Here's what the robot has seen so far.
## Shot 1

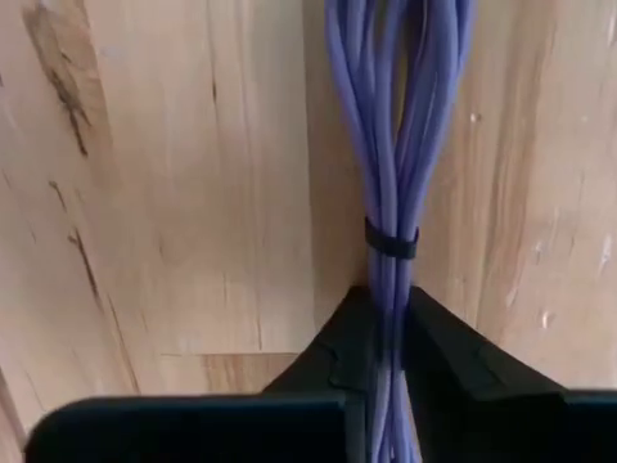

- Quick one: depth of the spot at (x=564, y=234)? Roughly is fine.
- 0.10 m
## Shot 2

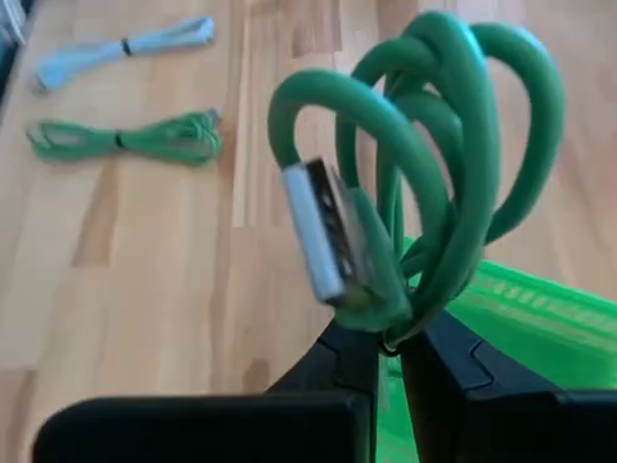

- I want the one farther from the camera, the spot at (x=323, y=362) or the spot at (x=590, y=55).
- the spot at (x=590, y=55)
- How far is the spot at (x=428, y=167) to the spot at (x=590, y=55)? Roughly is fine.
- 0.33 m
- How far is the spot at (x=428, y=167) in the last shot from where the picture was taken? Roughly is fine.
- 0.07 m
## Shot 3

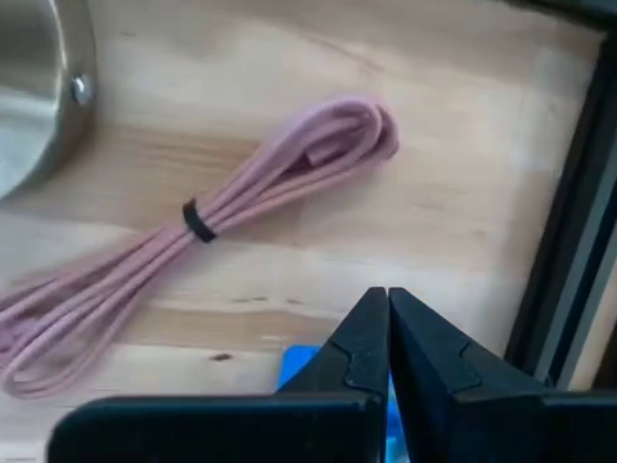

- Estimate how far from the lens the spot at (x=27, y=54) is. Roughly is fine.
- 0.11 m
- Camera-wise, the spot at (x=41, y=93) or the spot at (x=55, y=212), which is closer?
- the spot at (x=41, y=93)
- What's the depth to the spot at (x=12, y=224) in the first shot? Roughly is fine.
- 0.10 m
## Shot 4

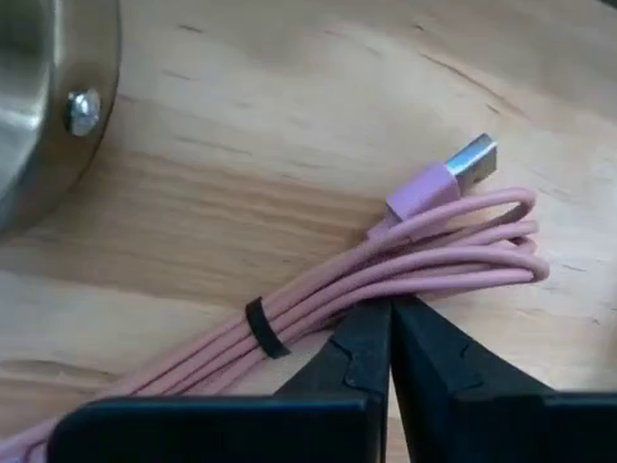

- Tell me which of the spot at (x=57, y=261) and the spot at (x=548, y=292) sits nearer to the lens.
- the spot at (x=57, y=261)
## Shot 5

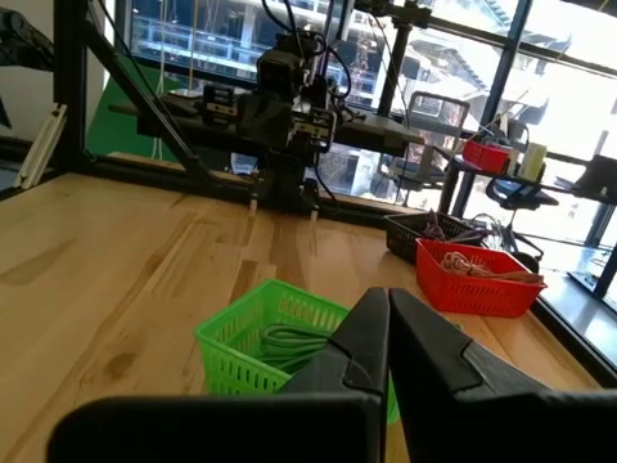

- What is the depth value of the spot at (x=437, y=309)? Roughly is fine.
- 0.51 m
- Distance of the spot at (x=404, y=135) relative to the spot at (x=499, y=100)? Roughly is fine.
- 2.90 m
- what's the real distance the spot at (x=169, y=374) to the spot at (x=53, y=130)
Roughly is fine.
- 0.51 m
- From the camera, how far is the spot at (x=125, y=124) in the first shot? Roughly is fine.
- 0.09 m
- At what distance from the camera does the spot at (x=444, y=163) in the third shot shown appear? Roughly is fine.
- 0.15 m
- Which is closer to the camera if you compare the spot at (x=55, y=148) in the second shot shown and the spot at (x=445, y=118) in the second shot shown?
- the spot at (x=445, y=118) in the second shot shown
